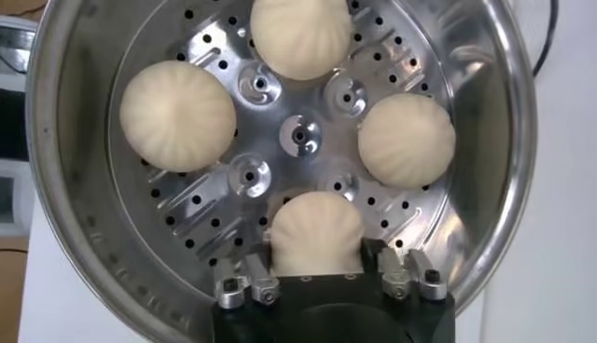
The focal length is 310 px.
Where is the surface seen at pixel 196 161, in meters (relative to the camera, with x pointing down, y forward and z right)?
(-0.011, 0.211, -0.072)

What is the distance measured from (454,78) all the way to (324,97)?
0.105 m

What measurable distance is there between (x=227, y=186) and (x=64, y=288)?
0.275m

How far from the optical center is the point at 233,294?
0.141 metres

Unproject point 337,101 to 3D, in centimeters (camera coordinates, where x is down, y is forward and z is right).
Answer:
(-6.1, 24.8, 2.9)

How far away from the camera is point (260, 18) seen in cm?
19.6

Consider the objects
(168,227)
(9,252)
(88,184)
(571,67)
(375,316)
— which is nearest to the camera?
(375,316)

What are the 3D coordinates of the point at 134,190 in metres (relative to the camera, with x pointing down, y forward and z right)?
(0.010, 0.223, -0.121)

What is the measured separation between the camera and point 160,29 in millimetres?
220

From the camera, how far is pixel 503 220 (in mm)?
203

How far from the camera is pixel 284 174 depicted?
9.60 inches

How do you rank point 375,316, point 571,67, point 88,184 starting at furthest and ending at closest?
1. point 571,67
2. point 88,184
3. point 375,316

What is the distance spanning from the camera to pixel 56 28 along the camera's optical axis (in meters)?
0.156

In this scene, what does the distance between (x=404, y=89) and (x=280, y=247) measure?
0.537ft

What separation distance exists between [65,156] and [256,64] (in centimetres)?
14.0

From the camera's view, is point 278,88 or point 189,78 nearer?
point 189,78

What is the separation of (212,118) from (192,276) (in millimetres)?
118

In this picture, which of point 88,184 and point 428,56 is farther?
point 428,56

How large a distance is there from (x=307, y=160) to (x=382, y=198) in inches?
2.77

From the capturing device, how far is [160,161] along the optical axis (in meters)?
0.205

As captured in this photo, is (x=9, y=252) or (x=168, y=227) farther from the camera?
(x=9, y=252)

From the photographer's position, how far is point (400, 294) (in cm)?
14.6

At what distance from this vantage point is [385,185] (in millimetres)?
246
